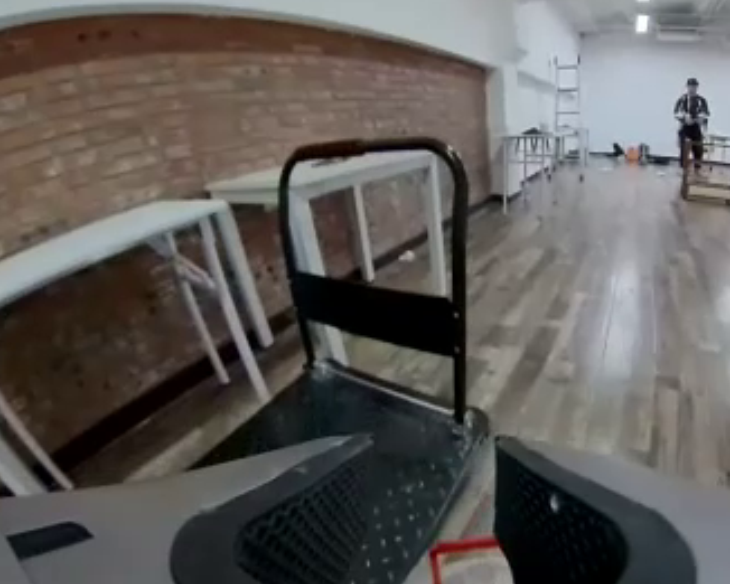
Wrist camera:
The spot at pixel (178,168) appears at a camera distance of 1182 millimeters.
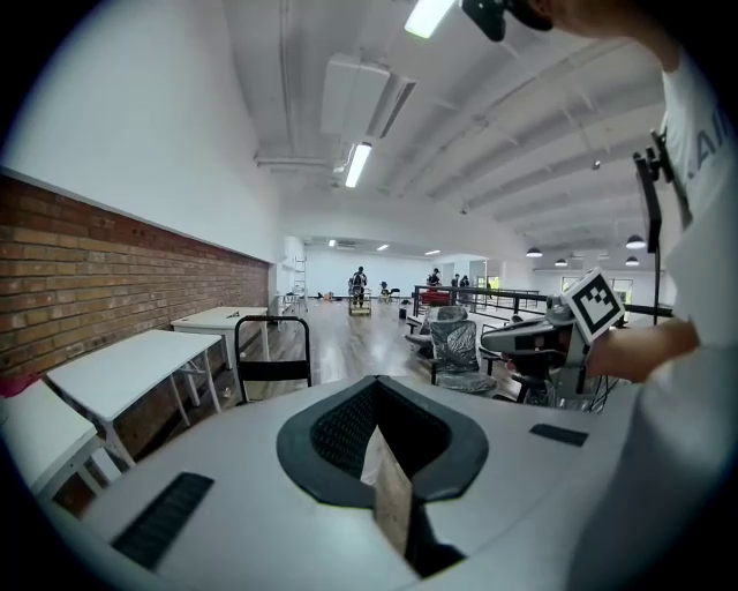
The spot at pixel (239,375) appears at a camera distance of 951 millimeters.
